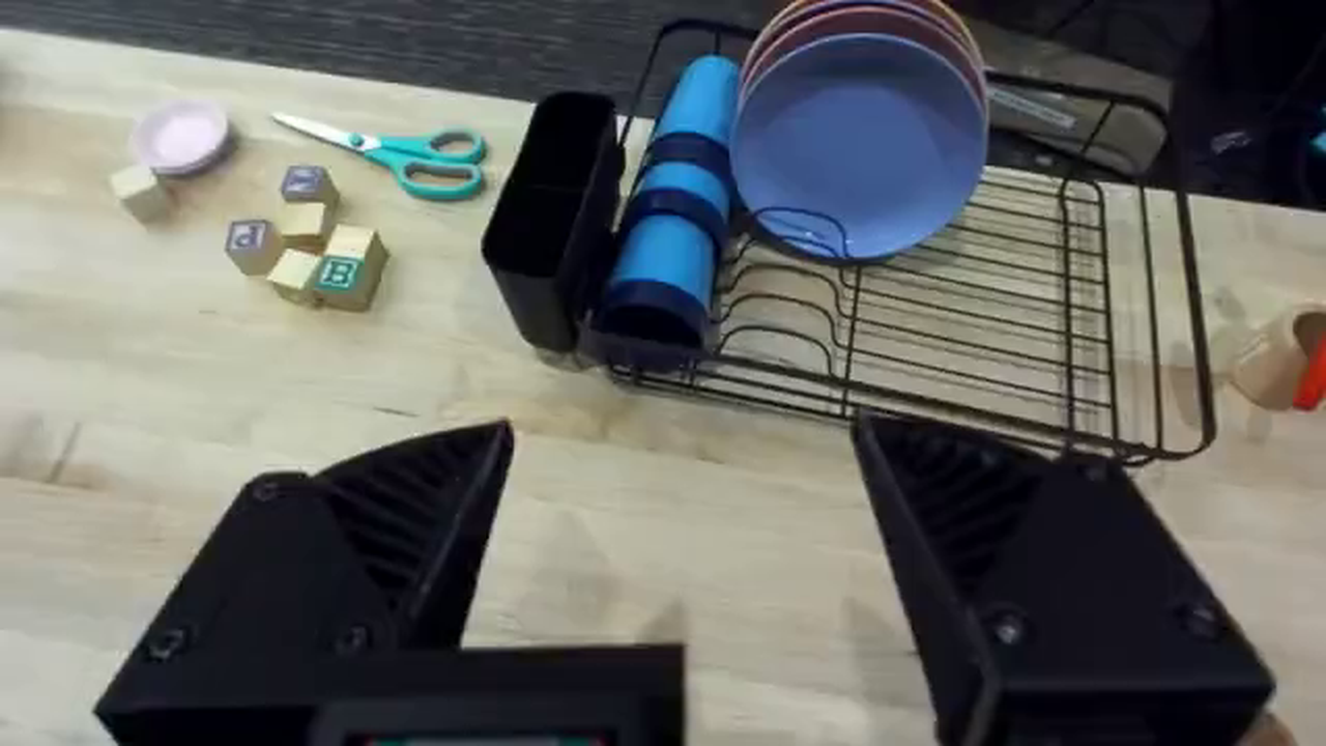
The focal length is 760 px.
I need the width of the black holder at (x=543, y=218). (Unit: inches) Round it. roughly 3in
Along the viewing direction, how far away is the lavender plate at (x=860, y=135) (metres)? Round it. roughly 0.54m
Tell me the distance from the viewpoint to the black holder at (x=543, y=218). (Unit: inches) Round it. roughly 20in
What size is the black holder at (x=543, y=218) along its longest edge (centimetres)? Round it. roughly 17cm
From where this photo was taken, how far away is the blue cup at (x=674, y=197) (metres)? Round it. roughly 0.53m
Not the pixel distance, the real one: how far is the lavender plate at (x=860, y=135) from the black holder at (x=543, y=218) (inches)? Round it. roughly 9in
